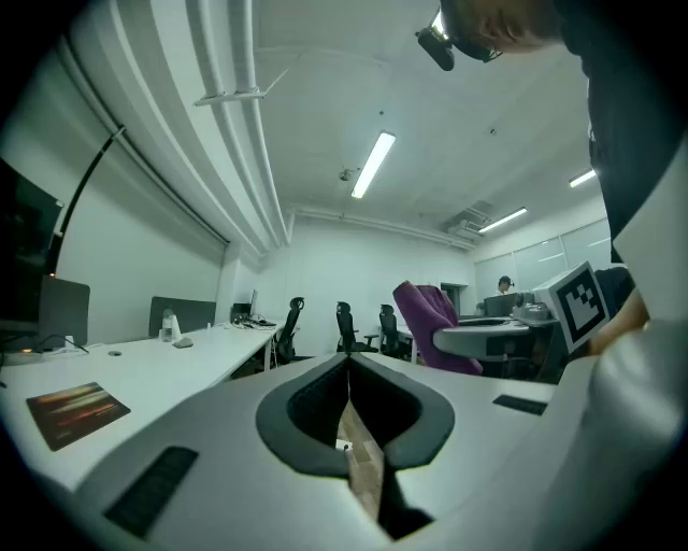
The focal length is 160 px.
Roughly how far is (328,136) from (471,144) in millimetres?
2043

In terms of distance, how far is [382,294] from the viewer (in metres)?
3.281

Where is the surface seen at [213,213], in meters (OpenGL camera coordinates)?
(-1.259, 0.580, -1.241)

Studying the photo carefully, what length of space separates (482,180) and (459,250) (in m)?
2.399

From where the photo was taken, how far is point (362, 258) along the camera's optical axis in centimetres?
335.2

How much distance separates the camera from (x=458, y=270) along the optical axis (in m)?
3.996

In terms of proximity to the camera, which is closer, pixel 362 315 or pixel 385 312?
pixel 385 312

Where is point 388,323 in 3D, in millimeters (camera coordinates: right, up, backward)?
(650, -742, -2352)

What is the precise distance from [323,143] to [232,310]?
8.103 feet

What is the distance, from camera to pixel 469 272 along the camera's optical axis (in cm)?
410.5

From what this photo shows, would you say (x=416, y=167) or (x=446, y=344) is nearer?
(x=446, y=344)

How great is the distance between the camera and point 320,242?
321.0cm

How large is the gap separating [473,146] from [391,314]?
2845 mm

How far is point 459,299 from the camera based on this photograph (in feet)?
13.359

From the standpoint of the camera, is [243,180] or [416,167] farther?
[416,167]

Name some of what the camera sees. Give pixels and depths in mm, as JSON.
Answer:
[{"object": "cloth", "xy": [433, 318], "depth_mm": 165}]

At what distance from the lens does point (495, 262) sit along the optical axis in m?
3.391

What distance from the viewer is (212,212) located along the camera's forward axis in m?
1.218
